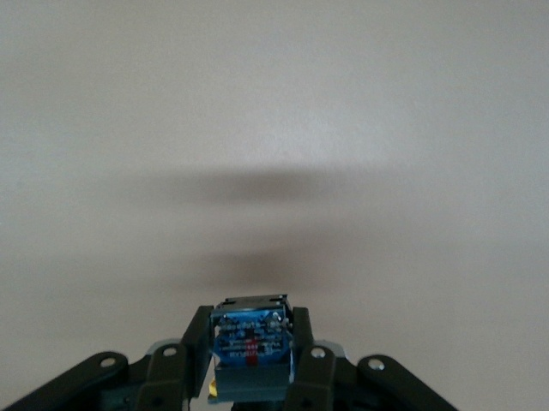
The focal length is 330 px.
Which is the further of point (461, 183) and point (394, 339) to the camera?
point (394, 339)

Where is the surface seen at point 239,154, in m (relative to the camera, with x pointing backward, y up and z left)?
(-0.301, 0.047, 0.033)

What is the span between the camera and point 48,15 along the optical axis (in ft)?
0.948

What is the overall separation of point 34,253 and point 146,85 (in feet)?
0.645

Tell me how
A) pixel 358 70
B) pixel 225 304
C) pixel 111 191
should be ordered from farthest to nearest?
pixel 111 191, pixel 358 70, pixel 225 304

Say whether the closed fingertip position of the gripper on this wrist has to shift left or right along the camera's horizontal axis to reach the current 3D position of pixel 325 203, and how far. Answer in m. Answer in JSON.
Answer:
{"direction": "right", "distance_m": 0.056}

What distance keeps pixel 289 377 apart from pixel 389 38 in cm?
27.6

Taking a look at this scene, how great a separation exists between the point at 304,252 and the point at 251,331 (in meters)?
0.174

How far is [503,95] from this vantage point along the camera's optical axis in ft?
0.942

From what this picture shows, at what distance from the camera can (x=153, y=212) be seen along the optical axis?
1.019 feet

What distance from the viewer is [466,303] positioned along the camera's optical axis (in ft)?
1.030

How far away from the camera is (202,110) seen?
297mm

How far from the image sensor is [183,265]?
0.317 metres

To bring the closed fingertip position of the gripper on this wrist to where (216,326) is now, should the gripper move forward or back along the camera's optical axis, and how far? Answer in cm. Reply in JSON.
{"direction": "back", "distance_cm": 2.1}

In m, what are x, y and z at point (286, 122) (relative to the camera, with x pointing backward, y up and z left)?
(-0.296, 0.075, -0.008)

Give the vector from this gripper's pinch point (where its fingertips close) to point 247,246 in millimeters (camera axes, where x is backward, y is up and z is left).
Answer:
(-149, 23, 17)

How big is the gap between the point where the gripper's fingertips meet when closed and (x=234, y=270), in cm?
15.5

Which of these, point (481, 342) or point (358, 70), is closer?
point (358, 70)

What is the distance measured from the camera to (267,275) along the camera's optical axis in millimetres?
316

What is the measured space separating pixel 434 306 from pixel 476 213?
0.316 feet

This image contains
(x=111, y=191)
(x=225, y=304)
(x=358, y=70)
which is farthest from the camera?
(x=111, y=191)

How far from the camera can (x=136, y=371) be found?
11.3cm

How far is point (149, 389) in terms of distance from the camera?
91 mm

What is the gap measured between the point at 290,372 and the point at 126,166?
0.245 meters

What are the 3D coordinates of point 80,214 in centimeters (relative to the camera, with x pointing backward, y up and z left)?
(-31.3, -0.7, 18.7)

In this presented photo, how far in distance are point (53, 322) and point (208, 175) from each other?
0.218m
